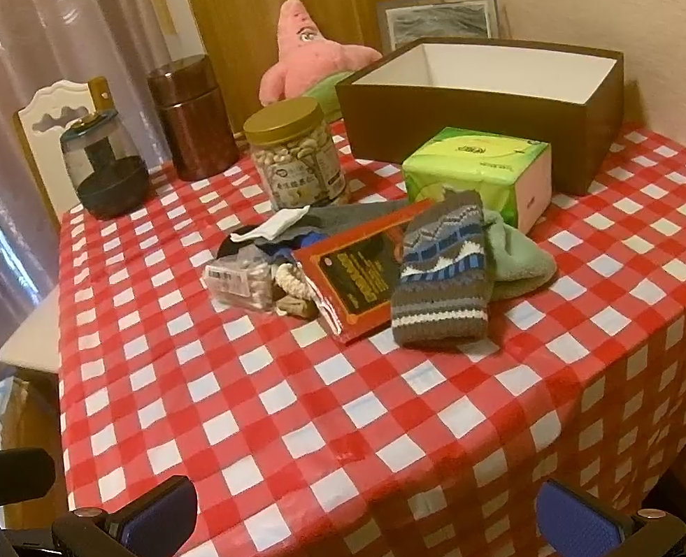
Question: Pixel (x=375, y=481) is how far from the camera? In millimeters, please.
Answer: Close to 341 mm.

Question: Seen from the camera, which is farther off, pixel (x=305, y=298) or pixel (x=280, y=454)?
Answer: Pixel (x=305, y=298) is deeper.

Question: How far is pixel (x=95, y=299) from me, looking through this camera? In millimeters, please.
Answer: Approximately 621 mm.

